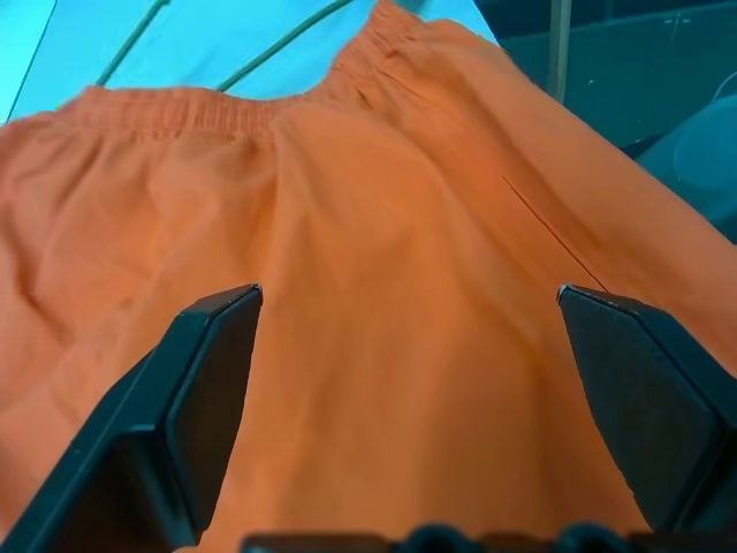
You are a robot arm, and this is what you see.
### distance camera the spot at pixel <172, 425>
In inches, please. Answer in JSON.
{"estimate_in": 2.4}

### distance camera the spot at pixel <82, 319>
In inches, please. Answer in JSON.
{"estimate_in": 7.3}

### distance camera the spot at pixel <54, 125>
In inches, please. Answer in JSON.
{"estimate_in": 9.6}

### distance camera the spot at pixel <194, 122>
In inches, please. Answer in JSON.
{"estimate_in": 8.8}

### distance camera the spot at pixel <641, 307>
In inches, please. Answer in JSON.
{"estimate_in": 3.2}

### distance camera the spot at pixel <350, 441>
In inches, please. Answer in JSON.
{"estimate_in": 5.6}

